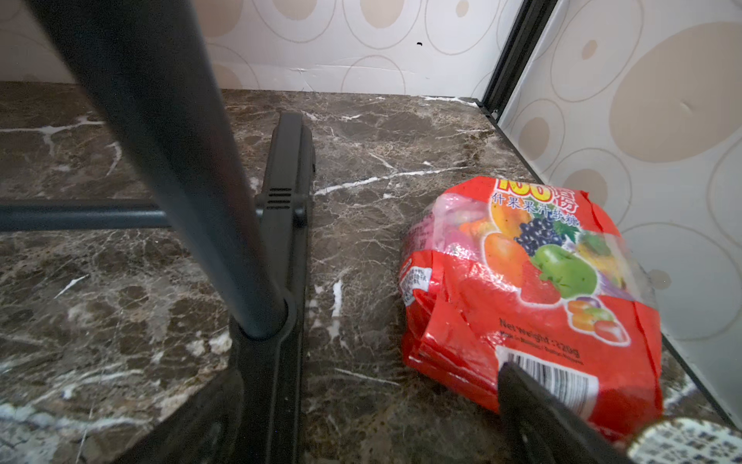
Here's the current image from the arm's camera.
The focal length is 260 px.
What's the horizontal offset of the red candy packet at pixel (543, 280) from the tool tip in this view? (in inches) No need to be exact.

My estimate is 4 in right.

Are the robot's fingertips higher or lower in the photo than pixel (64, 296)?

The robot's fingertips are lower in the photo.

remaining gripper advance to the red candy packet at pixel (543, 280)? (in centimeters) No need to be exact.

Something like 7 cm.

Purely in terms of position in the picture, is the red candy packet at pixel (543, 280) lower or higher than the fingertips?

In the picture, the red candy packet at pixel (543, 280) appears higher than the fingertips.

